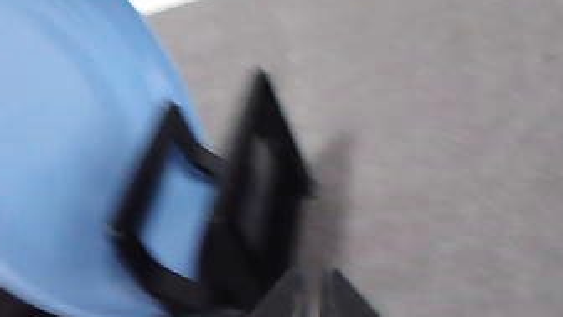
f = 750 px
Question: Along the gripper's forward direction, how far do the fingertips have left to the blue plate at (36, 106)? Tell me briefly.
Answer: Around 8.9 in forward.

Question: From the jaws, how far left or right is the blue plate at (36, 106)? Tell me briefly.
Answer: Maybe 5.0 in left.

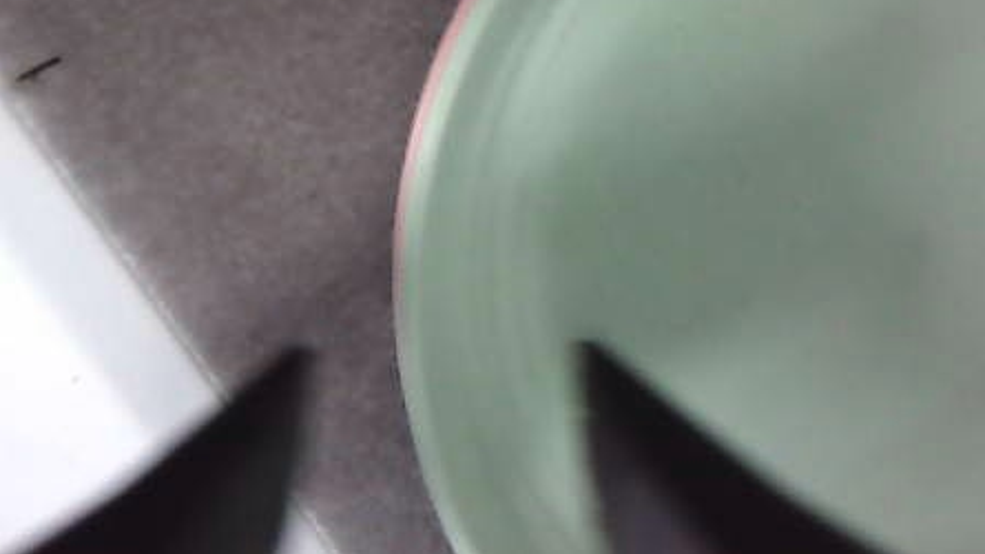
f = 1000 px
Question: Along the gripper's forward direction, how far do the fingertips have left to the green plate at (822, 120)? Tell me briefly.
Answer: Around 3.2 in forward.

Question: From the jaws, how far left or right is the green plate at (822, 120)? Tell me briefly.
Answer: Maybe 2.9 in right.

